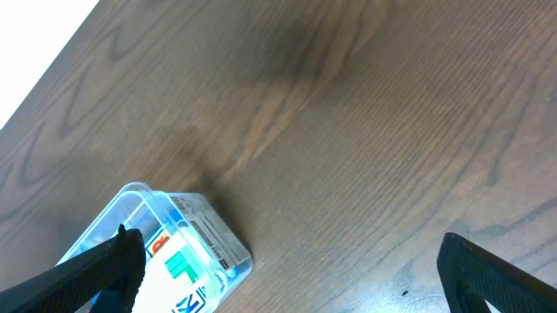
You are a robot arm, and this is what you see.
### Does the end effector have to travel left to line up with the container at pixel 220,230? (Y/N)
Y

### After going 70 millimetres forward, am I still short of the container at pixel 220,230? (Y/N)
Y

